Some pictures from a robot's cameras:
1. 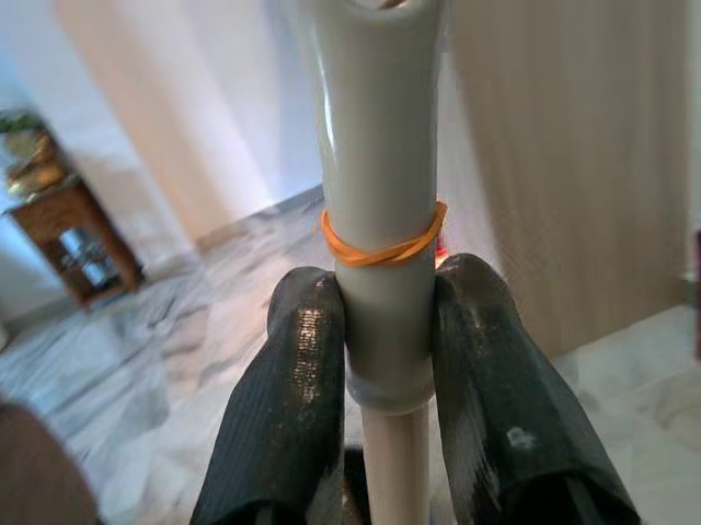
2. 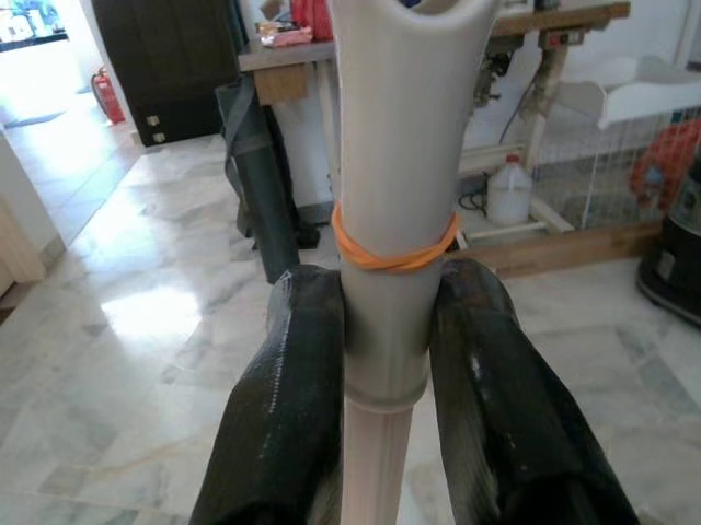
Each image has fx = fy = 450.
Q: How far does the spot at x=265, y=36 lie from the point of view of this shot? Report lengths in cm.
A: Approximately 106.4 cm
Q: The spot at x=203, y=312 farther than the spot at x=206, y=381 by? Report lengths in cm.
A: Approximately 24.3 cm
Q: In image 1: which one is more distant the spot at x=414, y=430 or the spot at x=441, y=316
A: The spot at x=414, y=430
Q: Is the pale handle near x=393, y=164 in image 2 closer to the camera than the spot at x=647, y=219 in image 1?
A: Yes
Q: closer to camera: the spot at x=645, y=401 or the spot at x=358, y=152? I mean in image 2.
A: The spot at x=358, y=152
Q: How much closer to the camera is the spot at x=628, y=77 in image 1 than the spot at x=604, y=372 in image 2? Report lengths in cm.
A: 14.6 cm
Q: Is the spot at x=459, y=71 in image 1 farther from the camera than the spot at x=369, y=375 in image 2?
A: Yes
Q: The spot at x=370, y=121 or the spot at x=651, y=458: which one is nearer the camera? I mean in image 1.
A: The spot at x=370, y=121
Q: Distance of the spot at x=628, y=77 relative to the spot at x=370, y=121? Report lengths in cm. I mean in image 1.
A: Approximately 98.5 cm
